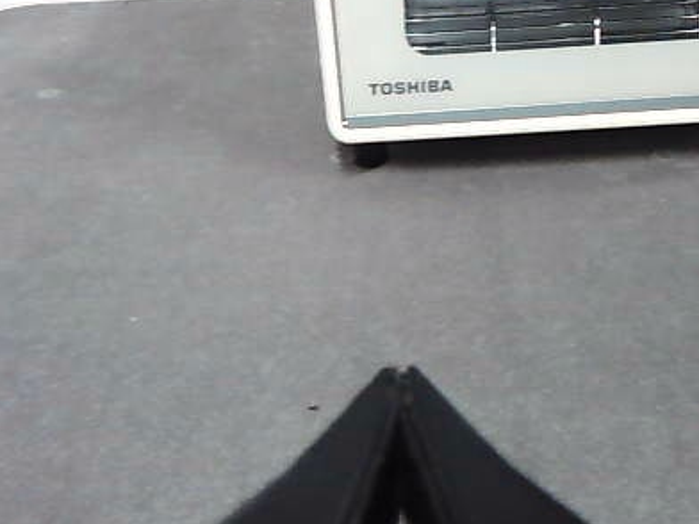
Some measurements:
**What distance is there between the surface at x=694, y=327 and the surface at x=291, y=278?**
About 17.1 cm

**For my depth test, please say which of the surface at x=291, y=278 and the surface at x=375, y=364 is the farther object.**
The surface at x=291, y=278

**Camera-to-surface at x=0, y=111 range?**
About 55.2 cm

